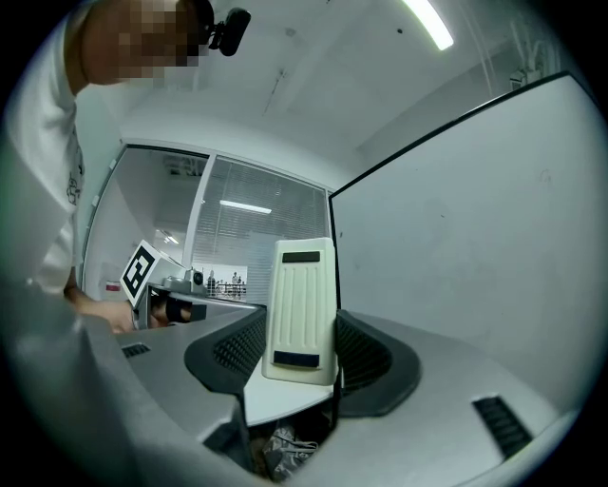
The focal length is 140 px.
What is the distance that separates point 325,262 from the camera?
11.6cm

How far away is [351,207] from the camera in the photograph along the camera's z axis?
0.565 m

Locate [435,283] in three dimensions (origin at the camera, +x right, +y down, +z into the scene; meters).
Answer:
(0.339, 0.107, 0.291)

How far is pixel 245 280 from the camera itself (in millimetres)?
1008

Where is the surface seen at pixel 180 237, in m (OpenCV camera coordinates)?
(-2.239, -0.102, 2.106)

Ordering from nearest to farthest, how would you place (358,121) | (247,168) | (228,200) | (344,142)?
(228,200) < (247,168) < (358,121) < (344,142)

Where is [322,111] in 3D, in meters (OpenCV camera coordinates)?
(0.252, -1.943, 1.680)

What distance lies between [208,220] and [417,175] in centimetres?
121.4

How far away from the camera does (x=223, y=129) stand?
3.598ft

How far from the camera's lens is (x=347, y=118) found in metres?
1.789

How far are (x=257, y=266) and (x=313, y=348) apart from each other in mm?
1060

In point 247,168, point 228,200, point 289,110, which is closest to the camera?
point 228,200

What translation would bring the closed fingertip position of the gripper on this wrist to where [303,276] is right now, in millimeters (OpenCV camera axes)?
(5, -26, 9)

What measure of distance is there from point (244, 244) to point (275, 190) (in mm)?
597

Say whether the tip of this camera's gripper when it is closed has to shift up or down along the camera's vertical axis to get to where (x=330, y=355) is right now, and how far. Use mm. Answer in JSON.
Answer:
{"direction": "down", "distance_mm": 31}

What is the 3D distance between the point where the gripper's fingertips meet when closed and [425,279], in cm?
39.3

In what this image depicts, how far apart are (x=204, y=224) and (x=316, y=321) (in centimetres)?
112.1

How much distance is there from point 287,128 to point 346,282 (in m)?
1.918

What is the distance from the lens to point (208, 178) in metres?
0.960

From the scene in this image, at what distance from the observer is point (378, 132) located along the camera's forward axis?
199.1 centimetres

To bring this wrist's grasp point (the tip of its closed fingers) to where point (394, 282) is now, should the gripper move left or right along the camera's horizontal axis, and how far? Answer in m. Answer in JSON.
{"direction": "right", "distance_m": 0.278}

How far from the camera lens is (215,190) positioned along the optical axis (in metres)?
0.999

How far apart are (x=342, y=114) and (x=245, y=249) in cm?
235.8

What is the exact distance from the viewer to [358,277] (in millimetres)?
498

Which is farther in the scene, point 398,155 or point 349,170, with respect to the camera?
point 349,170

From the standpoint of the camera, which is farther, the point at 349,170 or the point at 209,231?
the point at 349,170

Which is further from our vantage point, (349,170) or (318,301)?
(349,170)
